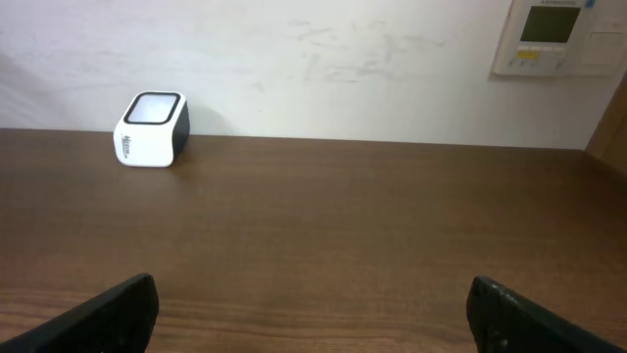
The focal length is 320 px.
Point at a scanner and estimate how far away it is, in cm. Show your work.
Location: (152, 127)
Opposite edges: (115, 129), (189, 129)
Size in pixels = 189 - 115 = 74 px
Real size ~ 11.8 cm
Distance = focal length * real size / size in pixels = 320 * 11.8 / 74 = 51.0 cm
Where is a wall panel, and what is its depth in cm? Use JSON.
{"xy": [553, 35], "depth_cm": 54.4}
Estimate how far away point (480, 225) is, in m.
0.412
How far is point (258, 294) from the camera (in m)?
0.300
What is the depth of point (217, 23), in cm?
53.5
